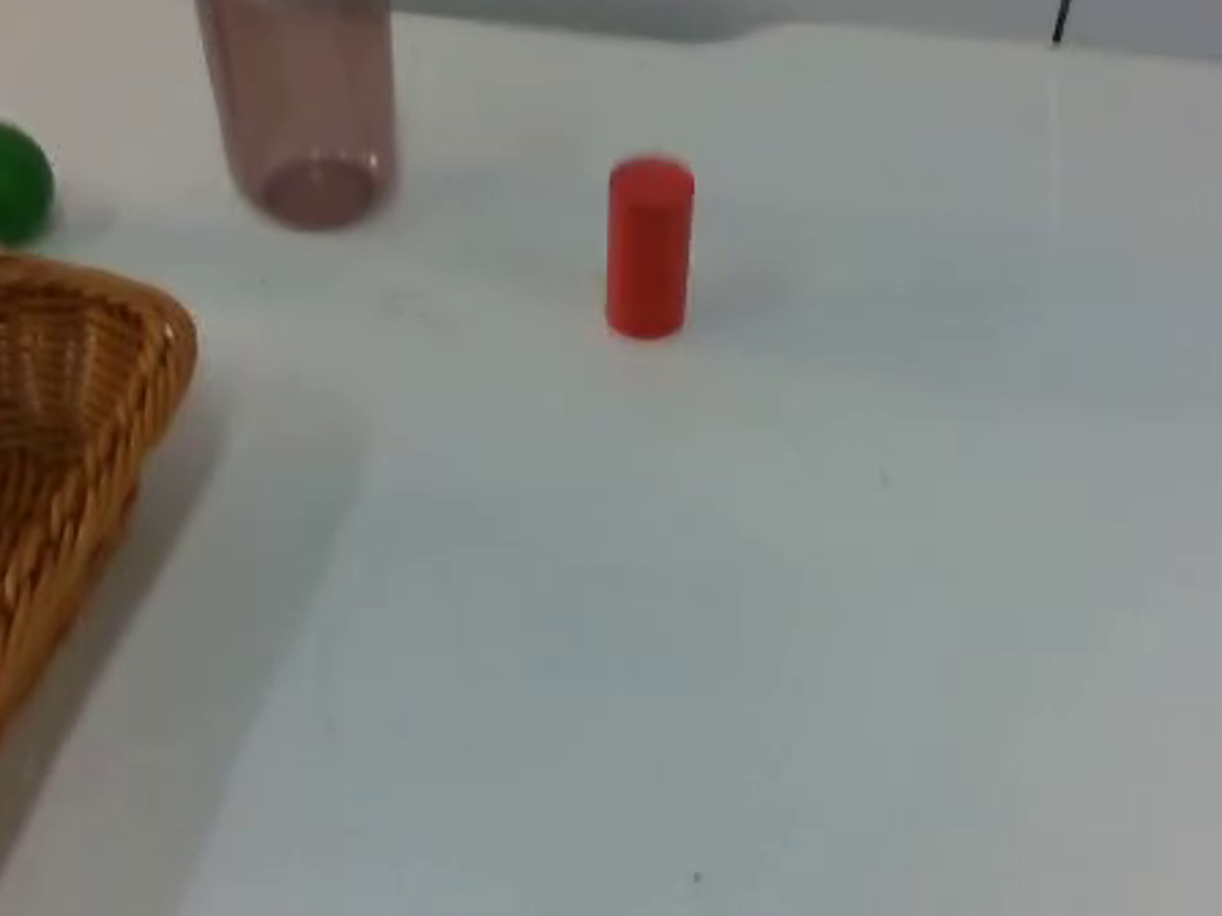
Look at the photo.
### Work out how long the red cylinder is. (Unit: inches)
2.5 inches

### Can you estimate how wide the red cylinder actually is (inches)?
1.1 inches

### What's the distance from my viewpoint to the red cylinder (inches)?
22.1 inches

